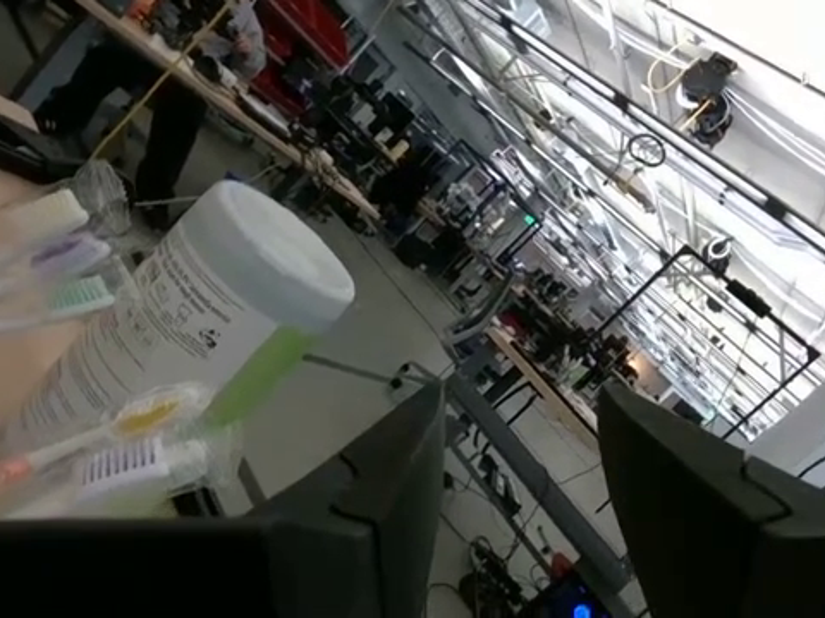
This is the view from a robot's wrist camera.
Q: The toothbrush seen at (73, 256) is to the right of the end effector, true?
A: no
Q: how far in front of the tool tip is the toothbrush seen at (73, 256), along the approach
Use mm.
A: ~147mm
